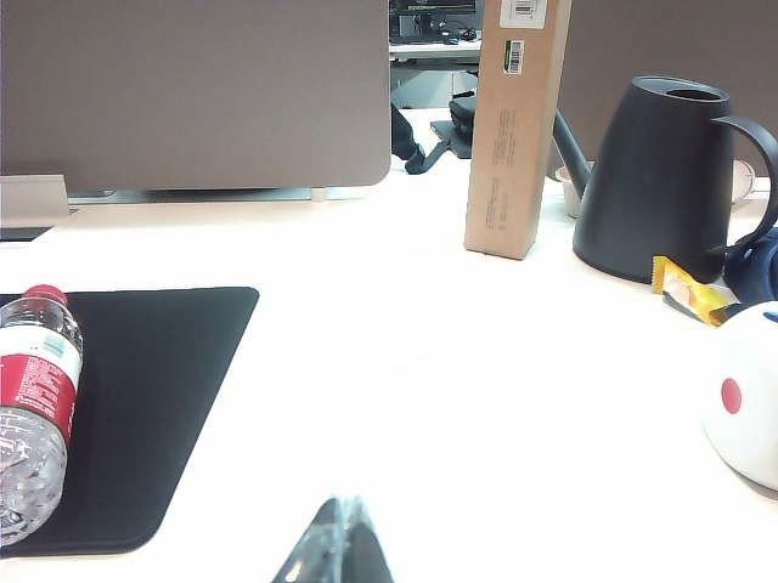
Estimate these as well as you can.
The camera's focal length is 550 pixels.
Determine how far the end effector tips are from the bottle. Roughly is fine. Spell it out.
Answer: Three hundred thirteen millimetres
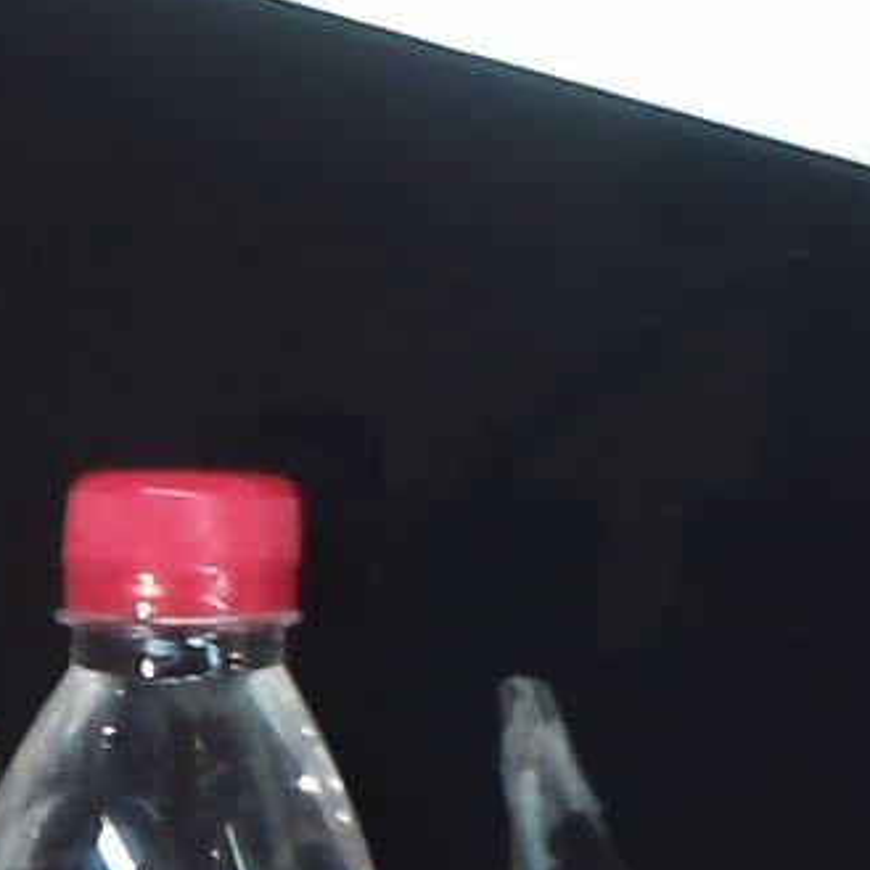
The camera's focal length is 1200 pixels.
Determine how far the end effector tips are from the bottle. Roughly is fine. Spell it out.
Answer: Sixty-five millimetres
